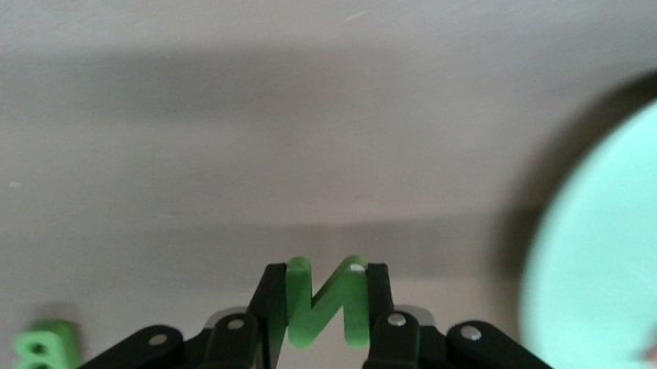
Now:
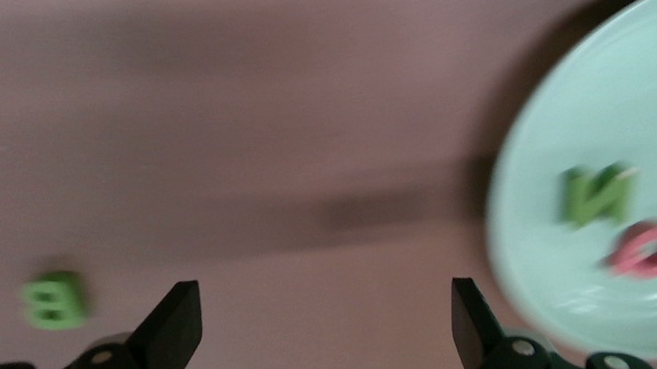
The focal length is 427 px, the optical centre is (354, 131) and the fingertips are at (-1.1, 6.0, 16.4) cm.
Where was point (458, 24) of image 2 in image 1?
[499, 92]
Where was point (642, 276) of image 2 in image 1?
out of view
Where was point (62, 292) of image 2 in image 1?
[54, 345]
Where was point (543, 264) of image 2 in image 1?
[578, 351]
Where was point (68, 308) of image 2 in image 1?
[59, 362]
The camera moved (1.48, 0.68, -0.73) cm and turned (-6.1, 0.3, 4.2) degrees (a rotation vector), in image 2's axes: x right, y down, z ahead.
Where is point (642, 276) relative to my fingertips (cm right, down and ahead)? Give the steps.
In image 1: out of view, so can't triangulate
Depth: about 22.7 cm
Right of the camera: about 15.5 cm
Down from the camera: about 7.8 cm
From the fingertips = (right, down, depth) - fingertips = (15.5, 7.8, 22.7) - (-1.1, 6.0, 16.4) = (16.6, 1.8, 6.3) cm
Between the fingers? no
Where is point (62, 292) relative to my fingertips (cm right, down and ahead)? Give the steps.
In image 1: (54, 345)
Lens distortion: small
With the camera's turn undone = (54, 345) rotated by (6.1, -0.3, -4.2) degrees = (79, 312)
Parallax in y = 312 - 292 = 20 px
Pixels from centre = 312 - 131 = 181 px
Depth = (focal length * move down - pixels from centre * move ahead) / parallax = (427 * 0.68 - 181 * (-0.73)) / 20 = (290.36 - (-132.13)) / 20 = 422.49 / 20 = 21.1 cm
Right of the camera: about -14.6 cm
Down from the camera: about 8.1 cm
From the fingertips = (right, down, depth) - fingertips = (-14.6, 8.1, 21.1) - (-1.1, 6.0, 16.4) = (-13.5, 2.1, 4.7) cm
Between the fingers? no
